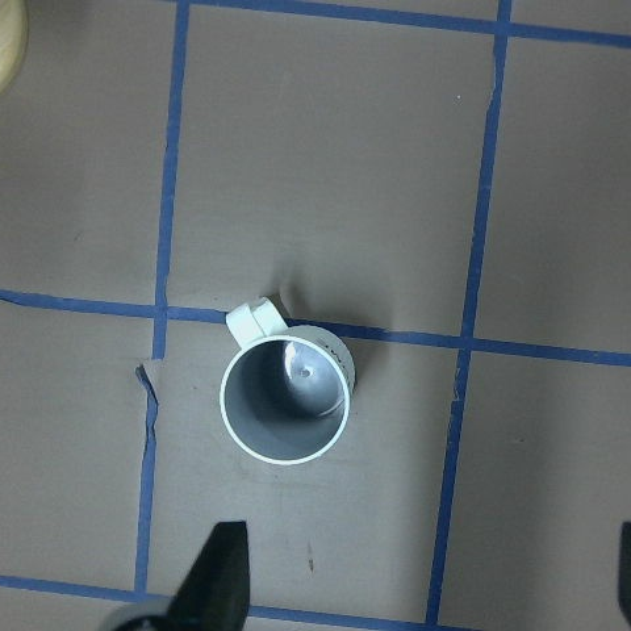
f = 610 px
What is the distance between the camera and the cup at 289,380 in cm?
about 47.9 centimeters
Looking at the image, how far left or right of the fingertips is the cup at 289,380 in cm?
left 8.7 centimeters
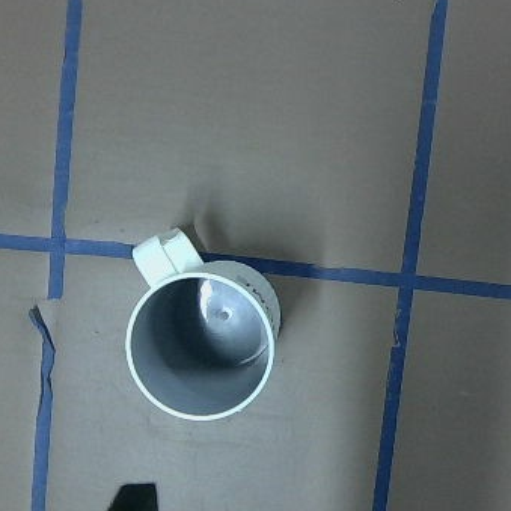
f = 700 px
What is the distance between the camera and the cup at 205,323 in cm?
about 47.9 centimeters
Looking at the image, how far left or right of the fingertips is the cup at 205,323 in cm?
left 8.7 centimeters
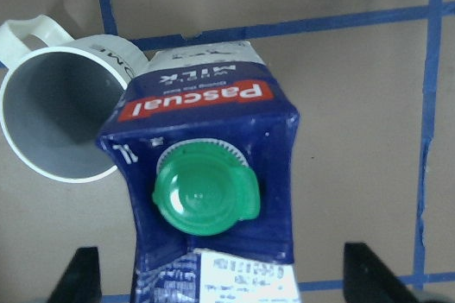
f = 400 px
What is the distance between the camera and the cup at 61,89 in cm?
about 30.7 centimeters
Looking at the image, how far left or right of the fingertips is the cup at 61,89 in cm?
left 11.0 centimeters
